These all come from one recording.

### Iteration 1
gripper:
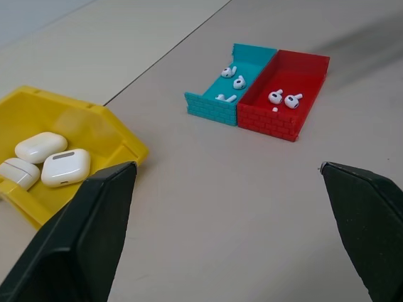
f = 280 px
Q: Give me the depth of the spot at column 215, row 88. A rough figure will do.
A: 0.40 m

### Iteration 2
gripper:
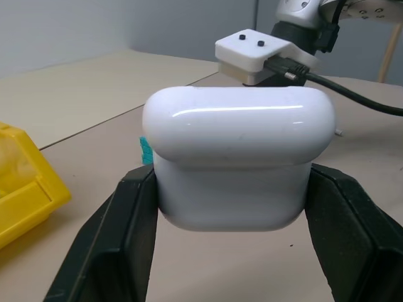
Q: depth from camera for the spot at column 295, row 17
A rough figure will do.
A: 0.26 m
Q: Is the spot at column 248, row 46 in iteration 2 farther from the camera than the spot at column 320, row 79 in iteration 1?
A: No
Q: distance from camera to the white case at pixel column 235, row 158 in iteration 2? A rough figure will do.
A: 0.07 m
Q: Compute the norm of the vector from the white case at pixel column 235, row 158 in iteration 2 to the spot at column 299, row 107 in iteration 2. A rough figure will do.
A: 0.02 m
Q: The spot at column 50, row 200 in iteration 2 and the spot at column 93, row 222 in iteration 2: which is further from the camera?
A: The spot at column 50, row 200 in iteration 2
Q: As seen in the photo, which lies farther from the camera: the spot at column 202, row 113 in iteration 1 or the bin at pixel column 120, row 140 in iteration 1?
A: The spot at column 202, row 113 in iteration 1
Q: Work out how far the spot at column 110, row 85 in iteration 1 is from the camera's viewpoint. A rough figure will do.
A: 0.45 m
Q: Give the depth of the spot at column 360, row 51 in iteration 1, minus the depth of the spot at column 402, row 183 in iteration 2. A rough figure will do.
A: 0.15 m
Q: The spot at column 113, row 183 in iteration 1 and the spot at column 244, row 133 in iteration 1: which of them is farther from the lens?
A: The spot at column 244, row 133 in iteration 1
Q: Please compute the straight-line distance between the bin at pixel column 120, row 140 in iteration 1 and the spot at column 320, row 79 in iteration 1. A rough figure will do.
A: 0.28 m
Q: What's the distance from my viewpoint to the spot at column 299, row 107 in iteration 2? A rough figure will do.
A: 0.07 m
